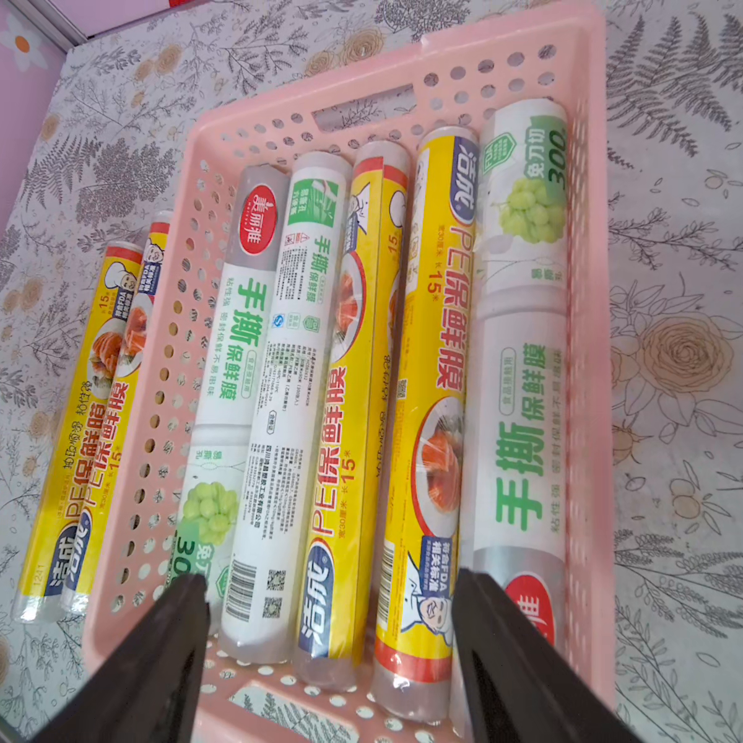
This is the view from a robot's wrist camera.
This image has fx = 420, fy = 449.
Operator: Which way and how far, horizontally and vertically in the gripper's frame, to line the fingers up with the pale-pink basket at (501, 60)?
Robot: The gripper should go 92mm right and 124mm up.
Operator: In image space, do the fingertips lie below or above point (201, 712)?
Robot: The fingertips appear above point (201, 712) in the photo.
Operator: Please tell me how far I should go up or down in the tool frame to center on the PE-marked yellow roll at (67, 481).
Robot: You'd move 149mm down.
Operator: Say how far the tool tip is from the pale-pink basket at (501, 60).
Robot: 258mm, roughly.
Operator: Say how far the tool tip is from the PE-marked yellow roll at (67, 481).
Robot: 337mm, roughly.
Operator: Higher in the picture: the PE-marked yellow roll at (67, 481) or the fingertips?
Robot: The PE-marked yellow roll at (67, 481) is higher in the picture.
